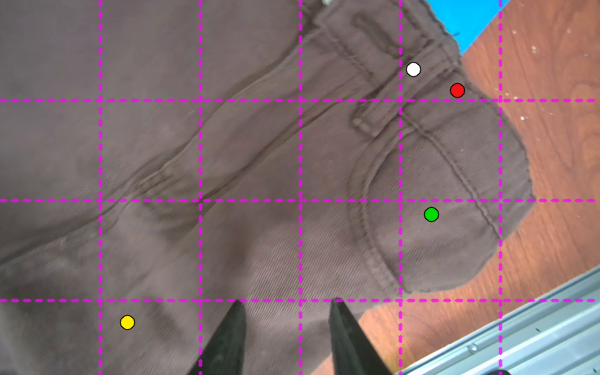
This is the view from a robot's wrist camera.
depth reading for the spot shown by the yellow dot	12.4 cm.
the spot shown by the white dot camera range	11.1 cm.
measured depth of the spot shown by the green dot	11.1 cm.
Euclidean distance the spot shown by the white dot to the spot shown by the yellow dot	19.9 cm.
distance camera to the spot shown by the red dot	11.1 cm.
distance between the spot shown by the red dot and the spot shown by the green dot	5.7 cm.
